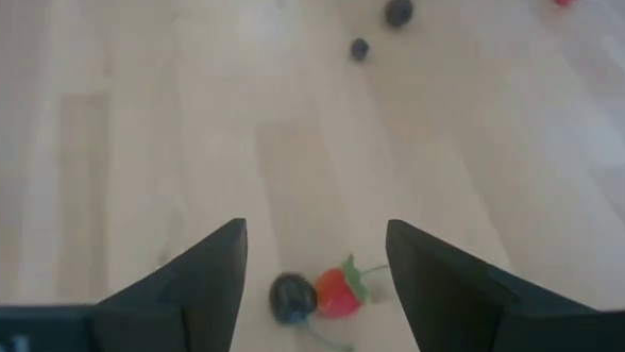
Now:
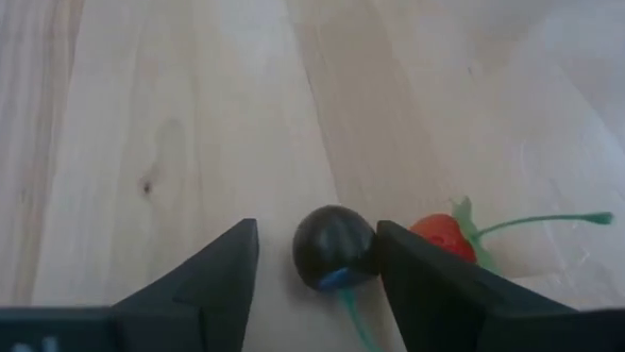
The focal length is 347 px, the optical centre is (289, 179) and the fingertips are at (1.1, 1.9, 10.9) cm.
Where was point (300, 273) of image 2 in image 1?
[273, 312]
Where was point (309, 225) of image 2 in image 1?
[275, 284]
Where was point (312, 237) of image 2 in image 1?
[277, 290]
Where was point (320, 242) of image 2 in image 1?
[281, 294]
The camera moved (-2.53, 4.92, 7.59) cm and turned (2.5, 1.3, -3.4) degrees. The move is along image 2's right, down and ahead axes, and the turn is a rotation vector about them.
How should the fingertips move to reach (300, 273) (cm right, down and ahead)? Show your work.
In image 1: (273, 312)
Lens distortion: small
Corrected for the turn = (273, 312) rotated by (-2.5, -1.3, 3.4) degrees = (256, 328)
Disparity in y = 328 - 273 = 55 px
Pixels from centre = 328 - 179 = 149 px
Depth = (focal length * move down - pixels from centre * move ahead) / disparity = (347 * 4.92 - 149 * 7.59) / 55 = (1707.24 - 1130.91) / 55 = 576.33 / 55 = 10.5 cm
Right of the camera = (x - centre x) * depth / focal length = (300 - 289) * 10.5 / 347 = 0.3 cm
Down from the camera = (y - centre y) * depth / focal length = (273 - 179) * 10.5 / 347 = 2.8 cm
Offset = (right, down, depth) - fingertips = (0.3, 2.8, 10.5) - (1.1, 1.9, 10.9) = (-0.8, 0.9, -0.4) cm
Between the fingers? yes
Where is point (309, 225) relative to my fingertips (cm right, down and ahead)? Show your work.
In image 1: (275, 284)
Lens distortion: small
Corrected for the turn = (275, 284) rotated by (-2.5, -1.3, 3.4) degrees = (260, 300)
Disparity in y = 300 - 225 = 75 px
Pixels from centre = 300 - 179 = 121 px
Depth = (focal length * move down - pixels from centre * move ahead) / disparity = (347 * 4.92 - 121 * 7.59) / 75 = (1707.24 - 918.39) / 75 = 788.85 / 75 = 10.5 cm
Right of the camera = (x - centre x) * depth / focal length = (309 - 289) * 10.5 / 347 = 0.6 cm
Down from the camera = (y - centre y) * depth / focal length = (225 - 179) * 10.5 / 347 = 1.4 cm
Offset = (right, down, depth) - fingertips = (0.6, 1.4, 10.5) - (1.1, 1.9, 10.9) = (-0.5, -0.5, -0.4) cm
Between the fingers? yes
